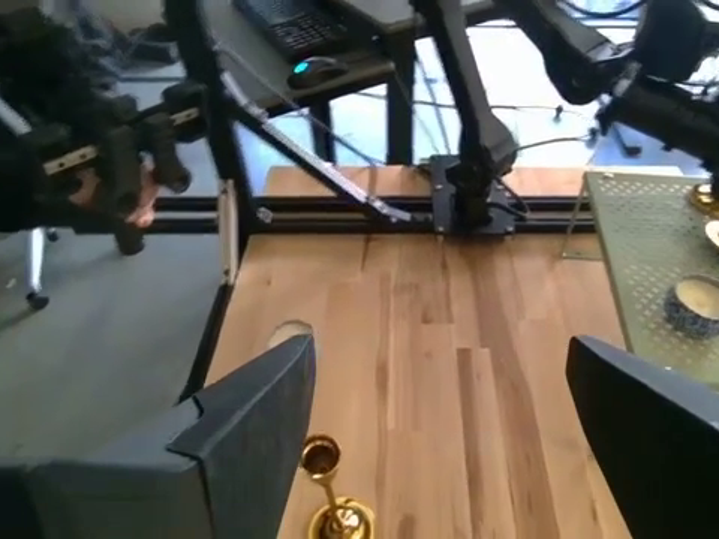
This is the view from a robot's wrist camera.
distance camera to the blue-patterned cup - 46.1 centimetres.
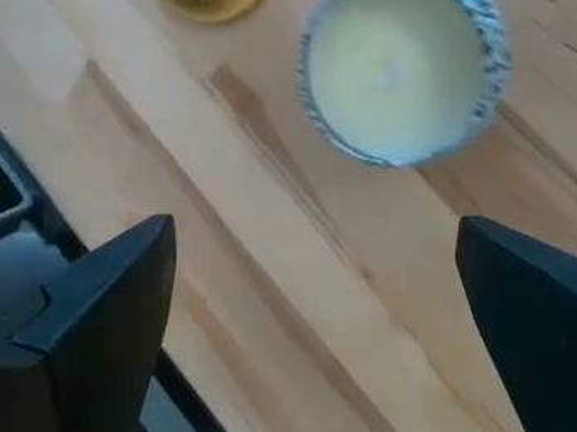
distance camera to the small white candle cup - 16.3 centimetres.
